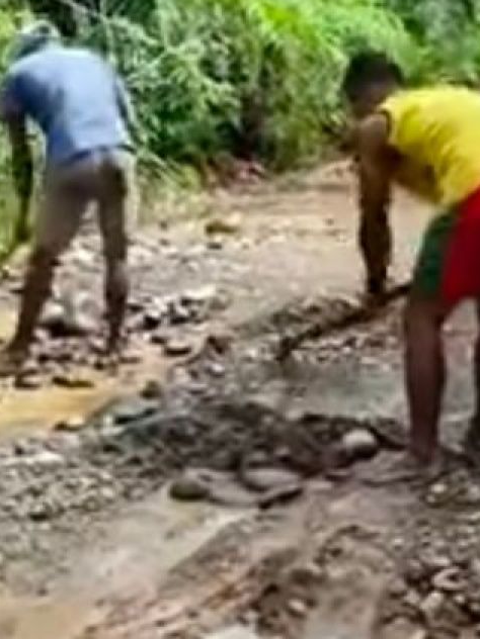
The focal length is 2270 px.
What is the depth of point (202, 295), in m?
11.508
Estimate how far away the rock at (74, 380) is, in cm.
956.2
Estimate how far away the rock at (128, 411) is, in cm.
871.9
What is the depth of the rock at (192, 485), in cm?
760.2
